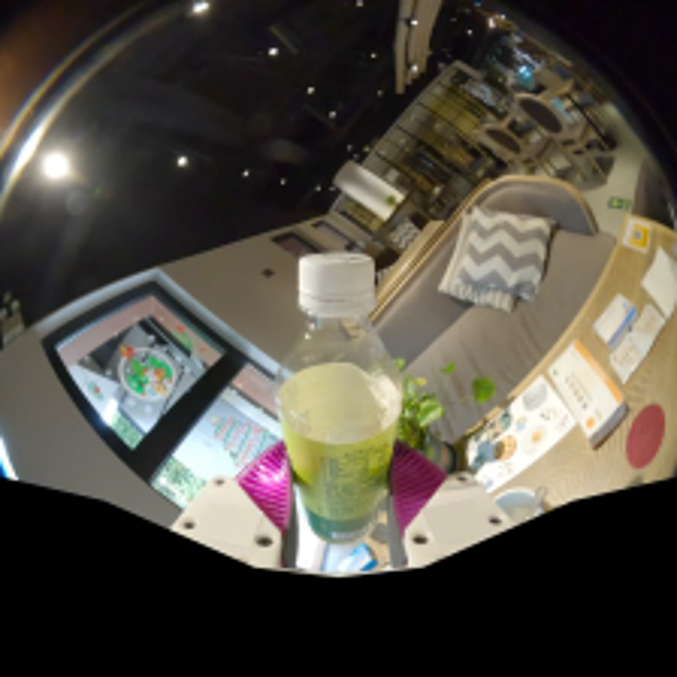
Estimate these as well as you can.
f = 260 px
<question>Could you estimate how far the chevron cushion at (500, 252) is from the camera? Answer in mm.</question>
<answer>900 mm, roughly.</answer>
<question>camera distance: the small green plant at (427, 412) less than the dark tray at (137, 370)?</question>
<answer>Yes.</answer>
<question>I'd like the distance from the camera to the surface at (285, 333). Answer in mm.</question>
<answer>Depth: 2135 mm.</answer>
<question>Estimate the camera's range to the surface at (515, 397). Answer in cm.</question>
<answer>The depth is 42.1 cm.</answer>
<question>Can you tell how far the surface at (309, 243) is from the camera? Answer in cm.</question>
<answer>About 434.5 cm.</answer>
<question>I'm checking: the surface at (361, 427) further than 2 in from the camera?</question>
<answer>Yes.</answer>
